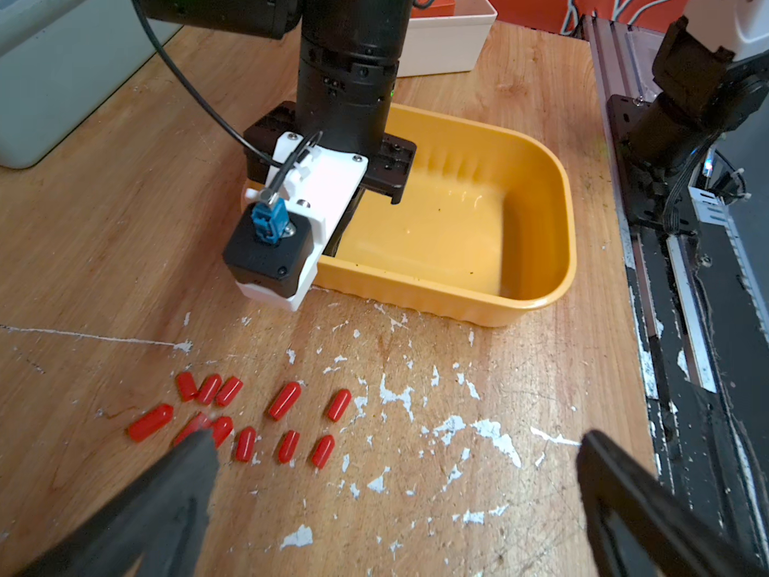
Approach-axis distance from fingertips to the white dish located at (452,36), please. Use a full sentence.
The along-axis distance from the fingertips to the white dish located at (452,36) works out to 43.3 centimetres.

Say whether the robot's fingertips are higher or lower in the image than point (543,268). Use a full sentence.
The robot's fingertips are lower in the image.

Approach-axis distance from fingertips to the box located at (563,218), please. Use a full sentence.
The along-axis distance from the fingertips to the box located at (563,218) works out to 19.6 centimetres.

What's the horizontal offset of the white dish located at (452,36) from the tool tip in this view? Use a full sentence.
The side-to-side move that centers the gripper on the white dish located at (452,36) is 7.4 centimetres to the right.

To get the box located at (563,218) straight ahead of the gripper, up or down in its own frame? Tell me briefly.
Go down.

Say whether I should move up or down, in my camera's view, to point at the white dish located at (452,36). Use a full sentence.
In my own camera frame, to point at the white dish located at (452,36) I have to go up.

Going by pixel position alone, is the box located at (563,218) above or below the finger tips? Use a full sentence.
In the image, the box located at (563,218) is above the finger tips.

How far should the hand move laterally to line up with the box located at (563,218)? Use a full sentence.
With respect to the gripper tips, the lateral displacement of the box located at (563,218) is 13.3 centimetres to the right.

